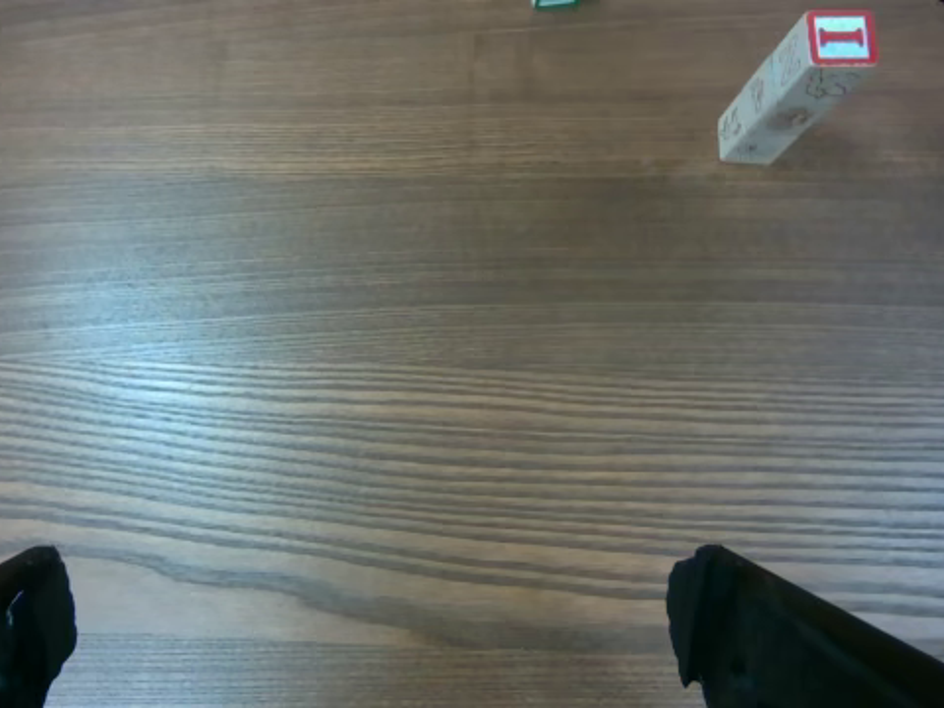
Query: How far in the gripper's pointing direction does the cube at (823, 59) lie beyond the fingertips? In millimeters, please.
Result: 251 millimeters
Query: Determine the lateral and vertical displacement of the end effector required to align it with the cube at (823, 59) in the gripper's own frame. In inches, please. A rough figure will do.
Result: right 8 inches, up 3 inches
